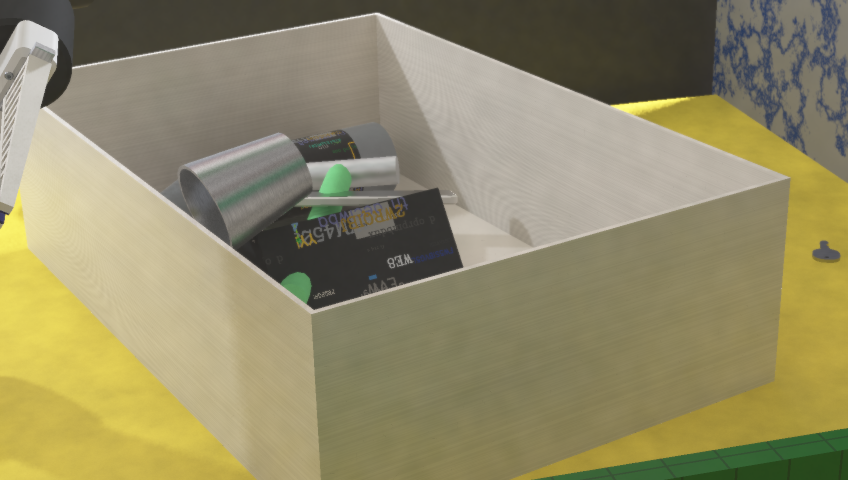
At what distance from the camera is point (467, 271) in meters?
0.96

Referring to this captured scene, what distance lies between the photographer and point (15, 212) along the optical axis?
5.003ft

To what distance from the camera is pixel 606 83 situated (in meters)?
1.84

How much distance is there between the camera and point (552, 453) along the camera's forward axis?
3.458 feet

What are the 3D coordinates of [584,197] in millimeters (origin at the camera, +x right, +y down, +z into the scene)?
(142, -38, 1314)

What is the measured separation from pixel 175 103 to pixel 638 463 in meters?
0.81

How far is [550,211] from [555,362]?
0.36 meters

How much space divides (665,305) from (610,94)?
81.3cm

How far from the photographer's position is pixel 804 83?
1.61m

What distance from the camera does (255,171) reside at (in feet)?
3.68

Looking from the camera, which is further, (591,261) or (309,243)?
(309,243)

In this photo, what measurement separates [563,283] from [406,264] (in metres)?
0.23

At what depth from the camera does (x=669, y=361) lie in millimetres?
1088

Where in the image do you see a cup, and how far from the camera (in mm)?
(245, 187), 1113 mm

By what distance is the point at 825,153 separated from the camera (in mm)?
1584

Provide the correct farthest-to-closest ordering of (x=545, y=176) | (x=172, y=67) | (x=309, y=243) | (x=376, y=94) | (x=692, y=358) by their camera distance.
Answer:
(x=376, y=94) → (x=172, y=67) → (x=545, y=176) → (x=309, y=243) → (x=692, y=358)

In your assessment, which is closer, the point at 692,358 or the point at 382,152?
the point at 692,358

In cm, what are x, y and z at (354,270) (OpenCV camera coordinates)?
(-5.6, 2.4, 118.7)
